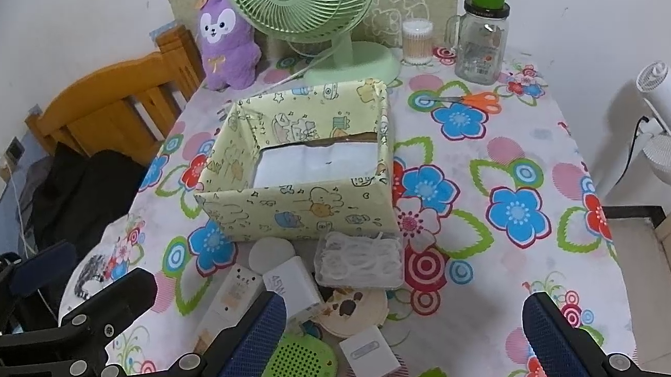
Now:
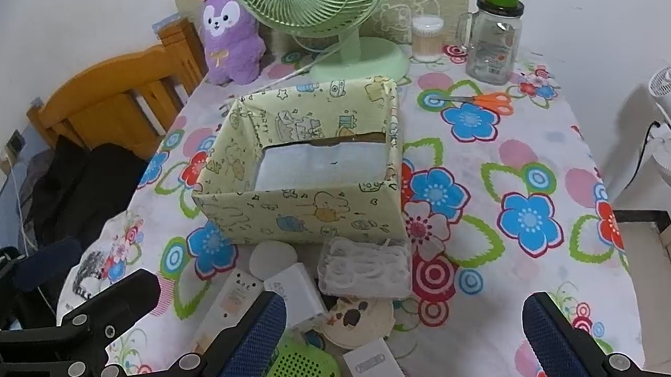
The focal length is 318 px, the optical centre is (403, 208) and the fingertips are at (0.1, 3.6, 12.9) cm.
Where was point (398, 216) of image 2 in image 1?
[389, 210]
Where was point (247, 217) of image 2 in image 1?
[247, 214]
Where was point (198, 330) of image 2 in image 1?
[199, 326]
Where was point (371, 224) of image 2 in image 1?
[364, 218]
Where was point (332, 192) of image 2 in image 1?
[327, 187]
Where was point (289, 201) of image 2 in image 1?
[286, 197]
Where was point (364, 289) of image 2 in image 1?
[358, 280]
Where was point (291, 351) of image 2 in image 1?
[290, 341]
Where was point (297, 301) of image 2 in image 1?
[295, 293]
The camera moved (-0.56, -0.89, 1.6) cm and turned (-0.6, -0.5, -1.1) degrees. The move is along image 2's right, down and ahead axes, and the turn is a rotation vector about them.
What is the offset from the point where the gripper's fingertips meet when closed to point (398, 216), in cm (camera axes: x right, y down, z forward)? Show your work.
Match in image 1: (389, 210)
Lens distortion: too large to triangulate
Depth by eye ≈ 27.9 cm
Right of the camera = (x − centre x) × depth ÷ focal length = (398 − 403) × 27.9 ÷ 318 = -0.4 cm
Down from the camera = (y − centre y) × depth ÷ focal length = (216 − 208) × 27.9 ÷ 318 = 0.7 cm
Offset = (right, down, depth) − fingertips = (-0.4, 0.7, 27.9) − (0.1, 3.6, 12.9) = (-0.5, -2.9, 15.0) cm
Would closing now pinch that exact spot? no
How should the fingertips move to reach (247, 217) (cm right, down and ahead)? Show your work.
Match in image 1: (247, 214)
Lens distortion: too large to triangulate
Depth by eye ≈ 27.3 cm
Right of the camera ≈ -14.6 cm
Down from the camera ≈ 0.8 cm
Offset = (right, down, depth) − fingertips = (-14.6, 0.8, 27.3) − (0.1, 3.6, 12.9) = (-14.7, -2.8, 14.4) cm
Would closing now pinch that exact spot? no
